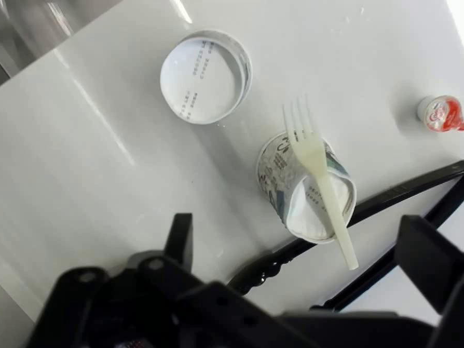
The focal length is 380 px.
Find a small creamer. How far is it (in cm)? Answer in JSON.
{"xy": [442, 113], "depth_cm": 36.2}
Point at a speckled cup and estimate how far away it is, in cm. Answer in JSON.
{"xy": [276, 173], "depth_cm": 34.5}
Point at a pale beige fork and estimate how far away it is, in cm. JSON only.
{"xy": [328, 200], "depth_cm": 30.0}
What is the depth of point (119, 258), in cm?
45.1
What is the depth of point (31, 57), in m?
0.382
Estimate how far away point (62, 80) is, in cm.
38.6
